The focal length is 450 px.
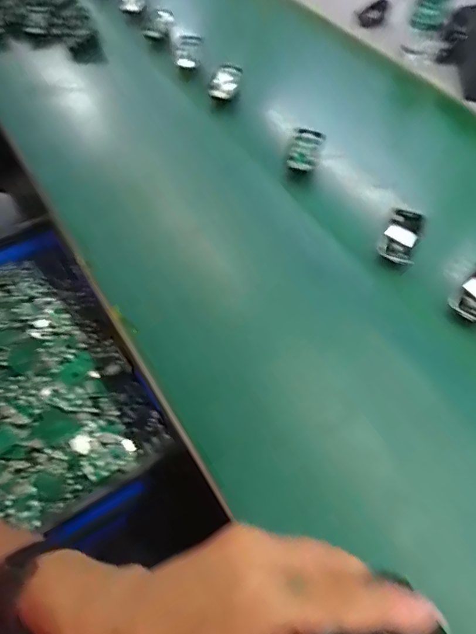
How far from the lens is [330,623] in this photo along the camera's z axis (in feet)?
0.646

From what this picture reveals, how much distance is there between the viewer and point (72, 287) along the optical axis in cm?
66.7

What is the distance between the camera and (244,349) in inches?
36.50

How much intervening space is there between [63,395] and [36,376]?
4.8 cm

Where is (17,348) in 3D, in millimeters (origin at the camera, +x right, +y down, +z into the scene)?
(-303, 43, 624)

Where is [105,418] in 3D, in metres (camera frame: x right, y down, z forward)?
(-0.164, 0.126, 0.562)

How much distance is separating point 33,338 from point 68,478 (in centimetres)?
20.8

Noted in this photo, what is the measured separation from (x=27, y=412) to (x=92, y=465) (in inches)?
4.36

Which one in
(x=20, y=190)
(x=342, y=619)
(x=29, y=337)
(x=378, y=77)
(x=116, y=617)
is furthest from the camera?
(x=20, y=190)

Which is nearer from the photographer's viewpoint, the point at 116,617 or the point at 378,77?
the point at 116,617

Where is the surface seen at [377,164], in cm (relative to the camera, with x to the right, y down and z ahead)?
(33.5, -36.8, 109.4)

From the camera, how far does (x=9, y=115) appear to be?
30.58 inches

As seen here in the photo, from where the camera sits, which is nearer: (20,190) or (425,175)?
(425,175)

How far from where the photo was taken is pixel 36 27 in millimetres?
852

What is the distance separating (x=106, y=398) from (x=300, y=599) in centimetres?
42.5

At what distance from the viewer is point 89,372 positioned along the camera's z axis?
0.587 metres

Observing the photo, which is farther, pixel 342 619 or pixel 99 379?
pixel 99 379

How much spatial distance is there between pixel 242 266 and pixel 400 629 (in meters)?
0.693

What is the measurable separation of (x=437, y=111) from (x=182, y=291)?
606mm

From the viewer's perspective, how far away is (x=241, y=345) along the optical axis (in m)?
0.926

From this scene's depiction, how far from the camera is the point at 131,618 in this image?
228 mm

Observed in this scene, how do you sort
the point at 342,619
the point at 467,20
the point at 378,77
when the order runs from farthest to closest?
the point at 378,77, the point at 467,20, the point at 342,619

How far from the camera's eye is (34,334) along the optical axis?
2.075ft
